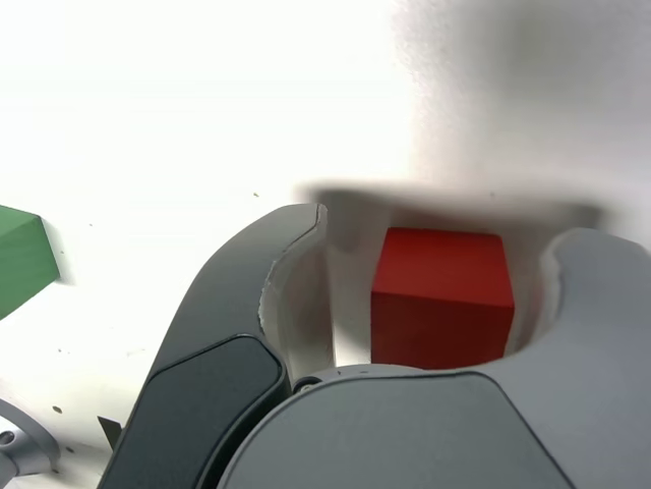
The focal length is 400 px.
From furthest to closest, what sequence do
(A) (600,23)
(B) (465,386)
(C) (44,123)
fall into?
1. (C) (44,123)
2. (A) (600,23)
3. (B) (465,386)

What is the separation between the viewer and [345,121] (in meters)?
0.13

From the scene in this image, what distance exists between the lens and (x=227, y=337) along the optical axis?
0.07m

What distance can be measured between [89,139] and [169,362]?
13.4 centimetres

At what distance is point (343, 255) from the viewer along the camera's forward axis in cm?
16.3

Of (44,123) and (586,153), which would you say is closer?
(586,153)

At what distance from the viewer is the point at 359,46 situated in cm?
11.9

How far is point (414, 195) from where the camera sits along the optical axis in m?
0.14

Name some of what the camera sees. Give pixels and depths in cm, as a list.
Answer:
- red cube [439,295]: 11.4 cm

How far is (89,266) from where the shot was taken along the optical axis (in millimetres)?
210

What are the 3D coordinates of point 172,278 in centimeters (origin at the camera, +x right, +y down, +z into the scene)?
(-7.5, 1.7, 19.8)

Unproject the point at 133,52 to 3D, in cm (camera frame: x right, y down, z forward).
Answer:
(-6.7, -6.8, 13.9)

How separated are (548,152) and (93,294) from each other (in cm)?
23.1

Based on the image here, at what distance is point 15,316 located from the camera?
0.846 feet

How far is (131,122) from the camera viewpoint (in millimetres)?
155

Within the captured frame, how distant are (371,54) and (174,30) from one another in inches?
2.63

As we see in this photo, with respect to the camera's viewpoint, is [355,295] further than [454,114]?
Yes
